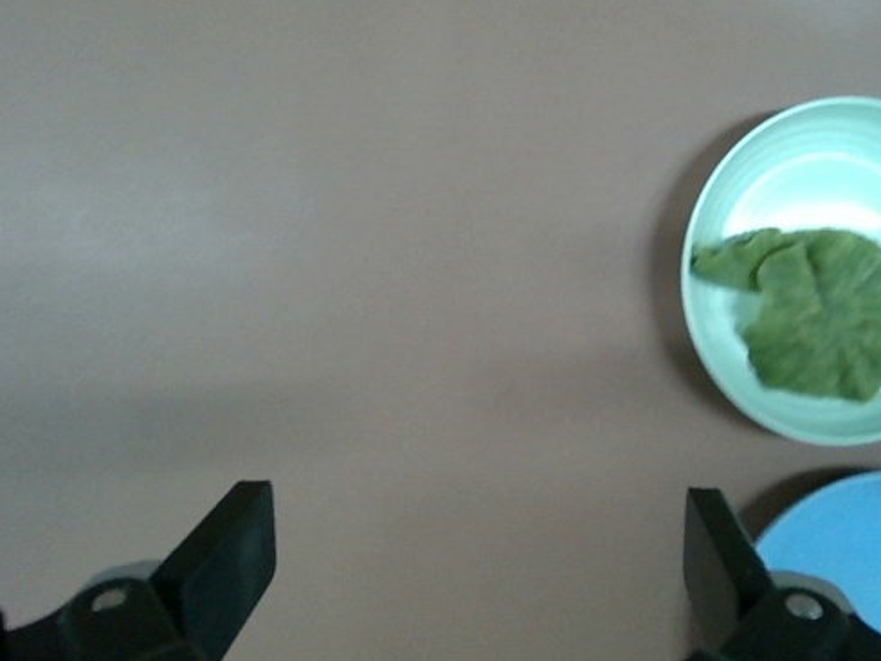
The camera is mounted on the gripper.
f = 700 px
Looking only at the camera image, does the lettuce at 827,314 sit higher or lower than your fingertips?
Higher

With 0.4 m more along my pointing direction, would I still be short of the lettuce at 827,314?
No

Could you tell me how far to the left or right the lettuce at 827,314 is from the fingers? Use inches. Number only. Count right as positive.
+7

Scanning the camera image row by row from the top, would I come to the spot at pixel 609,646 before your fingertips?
No

